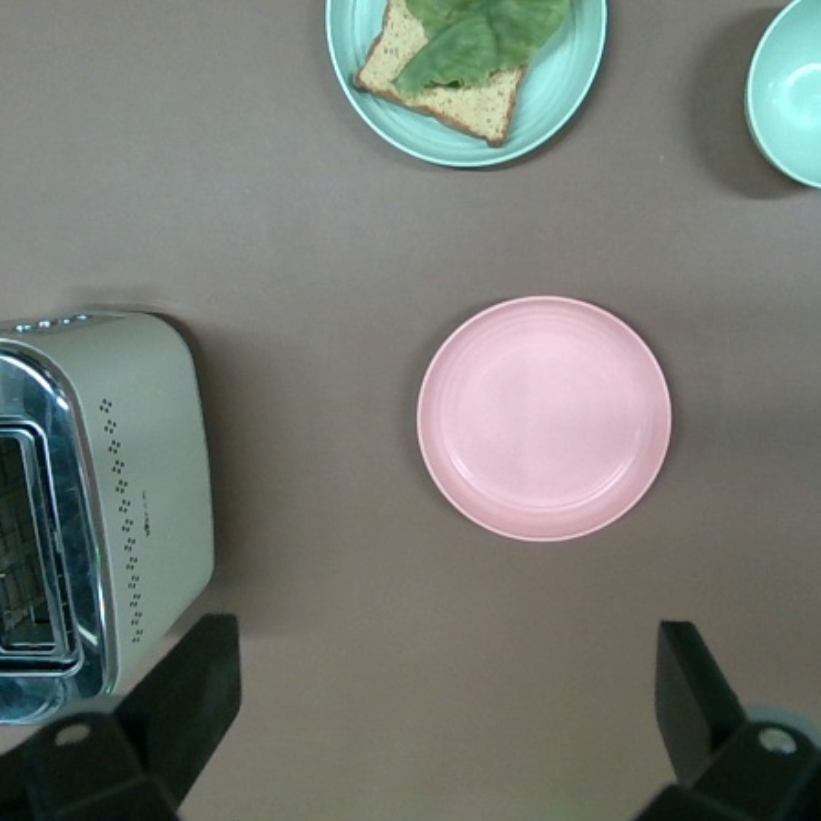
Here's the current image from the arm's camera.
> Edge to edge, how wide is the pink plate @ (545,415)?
The pink plate @ (545,415) is approximately 20.2 cm in width.
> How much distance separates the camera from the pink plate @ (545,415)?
In this image, the depth of the pink plate @ (545,415) is roughly 57.7 cm.
